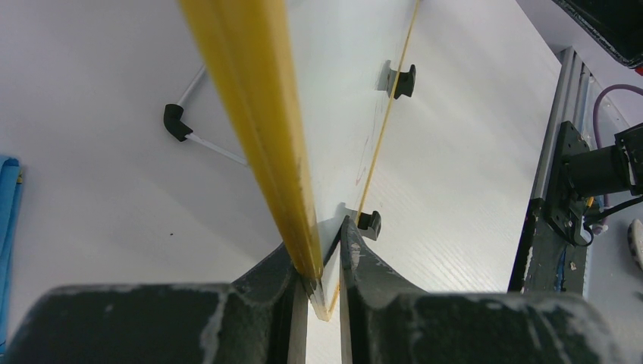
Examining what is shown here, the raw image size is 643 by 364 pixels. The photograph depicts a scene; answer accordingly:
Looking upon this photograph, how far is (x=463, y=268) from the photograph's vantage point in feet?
1.03

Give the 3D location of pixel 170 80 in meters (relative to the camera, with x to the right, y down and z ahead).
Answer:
(-0.103, -0.068, 0.215)

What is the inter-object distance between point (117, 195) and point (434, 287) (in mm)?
255

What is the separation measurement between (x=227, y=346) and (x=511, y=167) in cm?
41.1

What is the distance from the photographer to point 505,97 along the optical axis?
386mm

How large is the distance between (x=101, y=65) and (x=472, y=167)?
337 millimetres

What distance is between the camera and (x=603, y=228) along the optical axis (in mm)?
423

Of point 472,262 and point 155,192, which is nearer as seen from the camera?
point 155,192

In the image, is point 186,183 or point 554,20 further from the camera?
point 554,20

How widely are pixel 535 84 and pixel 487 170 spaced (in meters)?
0.15

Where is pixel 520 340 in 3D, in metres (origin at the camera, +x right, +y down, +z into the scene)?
(0.018, 0.015, 0.030)

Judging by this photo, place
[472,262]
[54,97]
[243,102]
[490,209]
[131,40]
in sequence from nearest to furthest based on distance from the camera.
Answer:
1. [243,102]
2. [54,97]
3. [131,40]
4. [472,262]
5. [490,209]

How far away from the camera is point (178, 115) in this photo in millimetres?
210

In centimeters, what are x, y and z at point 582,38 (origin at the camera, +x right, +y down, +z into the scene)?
(33.7, -19.0, 42.6)

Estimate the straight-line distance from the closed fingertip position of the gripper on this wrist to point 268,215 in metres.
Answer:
0.09

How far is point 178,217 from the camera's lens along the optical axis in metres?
0.20

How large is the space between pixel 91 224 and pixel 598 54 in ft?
1.95

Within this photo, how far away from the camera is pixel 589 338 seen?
30 mm

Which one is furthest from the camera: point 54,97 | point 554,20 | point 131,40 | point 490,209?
point 554,20

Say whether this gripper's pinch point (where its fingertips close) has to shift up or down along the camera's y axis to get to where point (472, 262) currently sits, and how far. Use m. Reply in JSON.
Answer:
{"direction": "down", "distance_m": 0.060}

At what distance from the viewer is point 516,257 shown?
1.176ft

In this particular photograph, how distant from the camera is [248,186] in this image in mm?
226

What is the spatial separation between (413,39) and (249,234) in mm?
256

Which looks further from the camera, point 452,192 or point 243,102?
point 452,192

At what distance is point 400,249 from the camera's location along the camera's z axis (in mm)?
282

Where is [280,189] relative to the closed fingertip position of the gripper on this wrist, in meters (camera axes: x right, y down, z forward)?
(-0.007, -0.017, -0.085)

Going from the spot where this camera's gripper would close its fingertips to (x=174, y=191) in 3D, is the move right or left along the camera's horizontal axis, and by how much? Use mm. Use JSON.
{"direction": "left", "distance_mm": 92}
